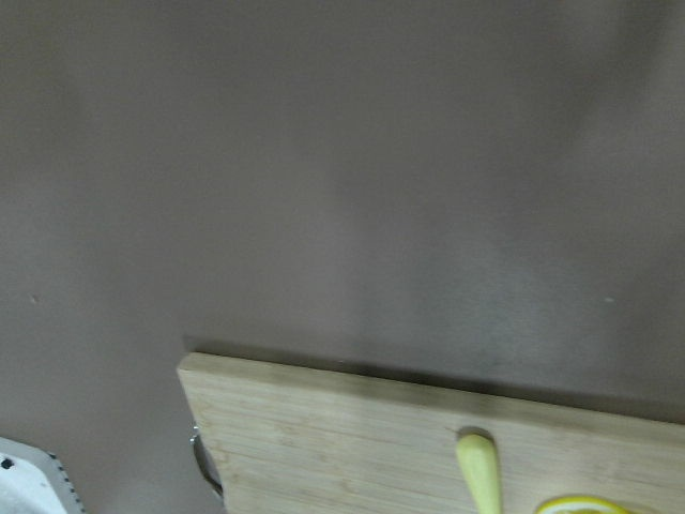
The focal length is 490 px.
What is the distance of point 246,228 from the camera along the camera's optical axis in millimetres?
274

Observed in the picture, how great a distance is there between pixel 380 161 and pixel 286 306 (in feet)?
0.368

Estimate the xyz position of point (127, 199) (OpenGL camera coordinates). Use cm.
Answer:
(-12.7, 3.3, -29.1)

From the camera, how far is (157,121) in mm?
254

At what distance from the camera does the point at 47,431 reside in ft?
1.563

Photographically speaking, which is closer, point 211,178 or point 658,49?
point 658,49

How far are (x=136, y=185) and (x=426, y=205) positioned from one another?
167 millimetres

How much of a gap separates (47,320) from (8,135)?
0.154 meters

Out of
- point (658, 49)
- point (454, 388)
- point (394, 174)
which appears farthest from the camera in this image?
point (454, 388)

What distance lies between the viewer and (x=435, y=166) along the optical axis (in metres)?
0.220

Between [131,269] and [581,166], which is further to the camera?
[131,269]

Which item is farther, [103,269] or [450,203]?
[103,269]

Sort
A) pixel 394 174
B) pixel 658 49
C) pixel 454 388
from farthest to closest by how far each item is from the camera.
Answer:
pixel 454 388 > pixel 394 174 > pixel 658 49

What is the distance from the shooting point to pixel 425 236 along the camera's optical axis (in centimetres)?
24.1

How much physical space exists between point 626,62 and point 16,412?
56.2 cm

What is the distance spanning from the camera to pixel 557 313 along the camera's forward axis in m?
0.239

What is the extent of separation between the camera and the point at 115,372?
390 millimetres

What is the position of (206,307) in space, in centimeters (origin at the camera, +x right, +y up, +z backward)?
(-8.8, -3.4, -31.7)

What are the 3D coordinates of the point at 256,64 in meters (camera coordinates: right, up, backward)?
(-0.038, 0.085, -0.220)

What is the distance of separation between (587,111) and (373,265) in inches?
4.78

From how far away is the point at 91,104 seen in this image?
262 millimetres

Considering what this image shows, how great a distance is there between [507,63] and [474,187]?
0.054m

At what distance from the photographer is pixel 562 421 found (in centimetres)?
25.5
